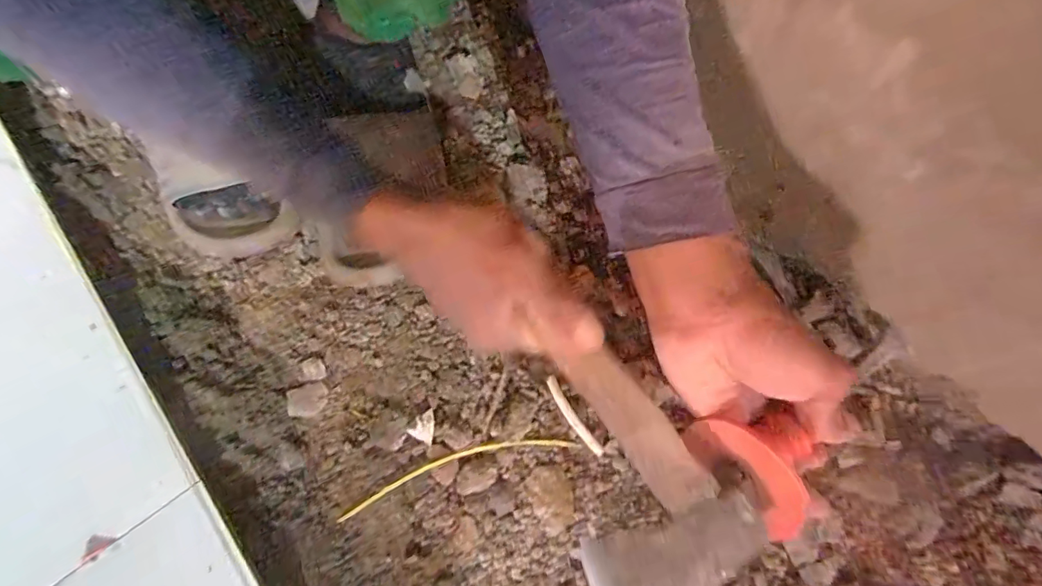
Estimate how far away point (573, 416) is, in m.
0.399
